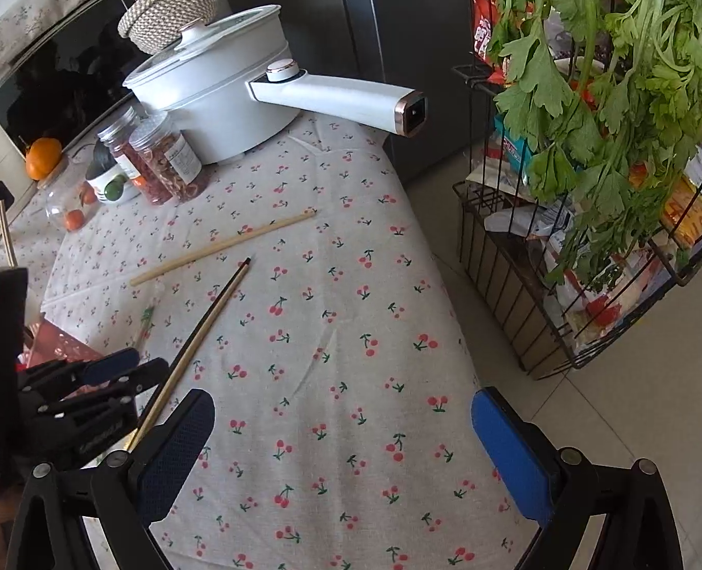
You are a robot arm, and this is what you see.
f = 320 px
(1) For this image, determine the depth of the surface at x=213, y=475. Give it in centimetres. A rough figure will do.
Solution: 19 centimetres
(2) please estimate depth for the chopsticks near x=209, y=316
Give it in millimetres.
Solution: 267 millimetres
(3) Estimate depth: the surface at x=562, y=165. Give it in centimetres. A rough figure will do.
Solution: 12 centimetres
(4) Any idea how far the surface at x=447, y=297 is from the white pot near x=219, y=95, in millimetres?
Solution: 329 millimetres
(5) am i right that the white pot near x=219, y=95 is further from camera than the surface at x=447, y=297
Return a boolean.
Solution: True
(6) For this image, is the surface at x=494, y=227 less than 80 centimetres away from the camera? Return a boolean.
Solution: True
